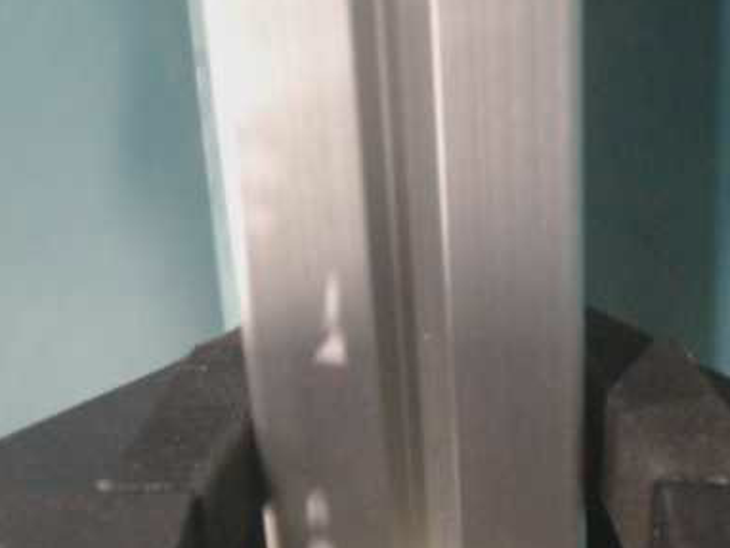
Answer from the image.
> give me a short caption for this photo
grooved metal bar between dark gripper fingers
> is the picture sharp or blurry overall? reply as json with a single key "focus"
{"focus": "blurry"}
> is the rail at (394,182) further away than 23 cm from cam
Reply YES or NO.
NO
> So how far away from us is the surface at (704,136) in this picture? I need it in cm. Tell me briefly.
From where the picture was taken, the surface at (704,136) is about 17.7 cm away.
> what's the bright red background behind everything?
the background isn't red, it's a blue-green teal color.
